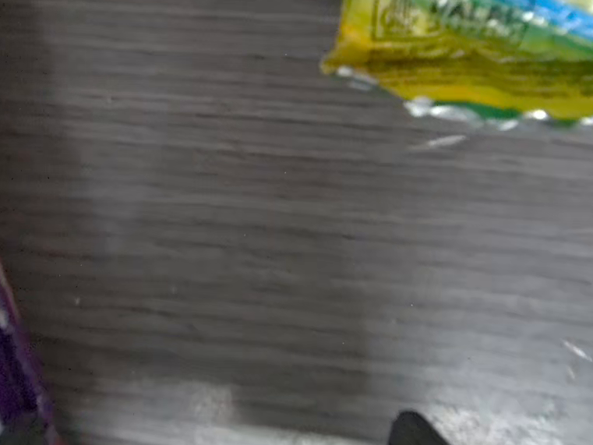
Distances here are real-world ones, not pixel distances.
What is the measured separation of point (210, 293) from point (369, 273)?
0.108ft

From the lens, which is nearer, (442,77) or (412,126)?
(442,77)

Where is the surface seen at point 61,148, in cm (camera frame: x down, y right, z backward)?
(-1.5, -5.0, -10.3)

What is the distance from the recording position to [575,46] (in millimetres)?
79

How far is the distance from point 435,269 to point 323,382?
0.03m

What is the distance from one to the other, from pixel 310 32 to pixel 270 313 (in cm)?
5.4

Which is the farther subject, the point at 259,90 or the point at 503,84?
the point at 259,90

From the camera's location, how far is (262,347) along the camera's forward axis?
0.12m

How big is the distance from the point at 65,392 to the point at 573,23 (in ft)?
0.38

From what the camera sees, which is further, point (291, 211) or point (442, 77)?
point (291, 211)

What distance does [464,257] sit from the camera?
0.11m

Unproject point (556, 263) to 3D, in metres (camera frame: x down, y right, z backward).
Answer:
(0.006, 0.049, -0.113)

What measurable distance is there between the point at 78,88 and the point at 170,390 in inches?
2.53

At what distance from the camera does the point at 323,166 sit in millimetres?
106

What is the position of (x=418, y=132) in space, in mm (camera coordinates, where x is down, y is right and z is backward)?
(-17, 23, -105)

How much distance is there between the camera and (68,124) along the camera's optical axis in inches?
4.00

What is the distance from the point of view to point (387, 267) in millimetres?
111

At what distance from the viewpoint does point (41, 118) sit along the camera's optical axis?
0.10 meters

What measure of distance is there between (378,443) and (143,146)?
7.6cm

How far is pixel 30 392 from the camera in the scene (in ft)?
0.35

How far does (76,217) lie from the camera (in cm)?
10.7
